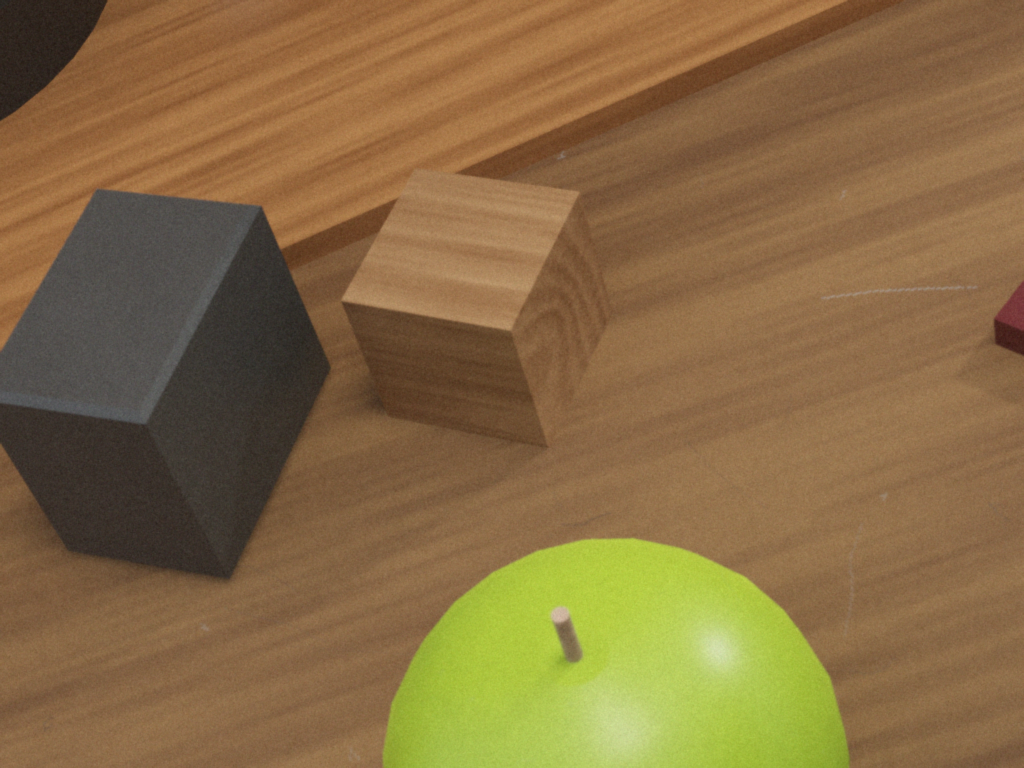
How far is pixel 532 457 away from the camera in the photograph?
0.409 m

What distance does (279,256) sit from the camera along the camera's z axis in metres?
0.406

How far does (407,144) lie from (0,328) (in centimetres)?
9.1

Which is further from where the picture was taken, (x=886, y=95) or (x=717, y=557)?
(x=886, y=95)

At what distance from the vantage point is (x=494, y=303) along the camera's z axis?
389 mm

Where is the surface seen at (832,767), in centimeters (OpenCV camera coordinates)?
(4.5, 5.4, 31.0)

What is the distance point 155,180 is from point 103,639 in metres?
0.112

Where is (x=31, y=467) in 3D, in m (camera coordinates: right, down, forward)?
(-0.086, 0.015, 0.395)

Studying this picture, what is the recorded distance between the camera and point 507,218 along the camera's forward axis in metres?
0.401

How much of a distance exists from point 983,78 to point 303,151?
0.141m

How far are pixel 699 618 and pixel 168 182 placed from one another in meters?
0.203

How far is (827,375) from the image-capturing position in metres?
0.406

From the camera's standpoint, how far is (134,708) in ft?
1.285

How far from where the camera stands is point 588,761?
29.5 cm

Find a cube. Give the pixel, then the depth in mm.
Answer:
[480, 305], 389 mm

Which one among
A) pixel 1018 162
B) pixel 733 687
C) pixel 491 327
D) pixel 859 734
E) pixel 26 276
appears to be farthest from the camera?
pixel 26 276

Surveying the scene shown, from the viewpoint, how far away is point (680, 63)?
18.04 inches

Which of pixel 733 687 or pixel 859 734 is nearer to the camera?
pixel 733 687
